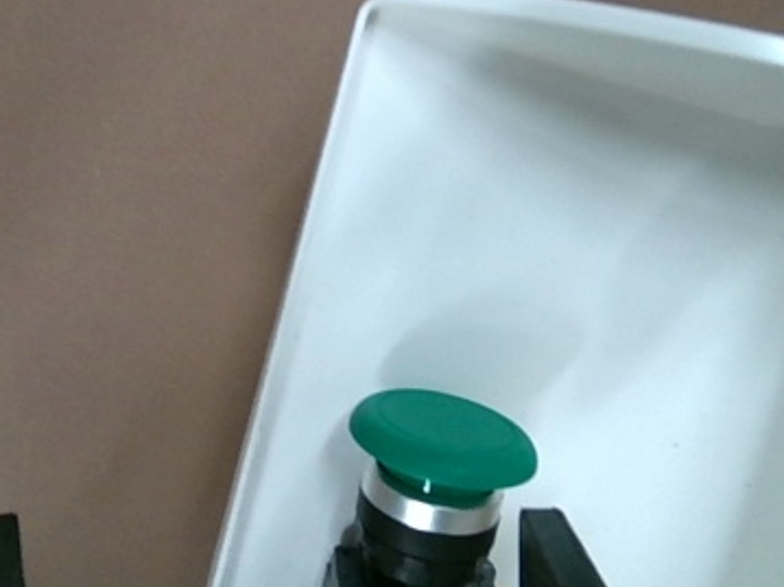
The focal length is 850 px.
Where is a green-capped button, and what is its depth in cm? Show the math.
Position in the image: (448, 450)
Endpoints: (350, 417), (528, 477)
Apparent span = √((528 - 350)² + (477 - 417)²) = 188 px
Real span ≈ 3.7 cm
Distance from the camera = focal length × real span / apparent span = 850 × 3.7 / 188 = 16.7 cm
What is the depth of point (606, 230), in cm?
19.0
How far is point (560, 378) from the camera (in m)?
0.194
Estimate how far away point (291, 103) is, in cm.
26.4
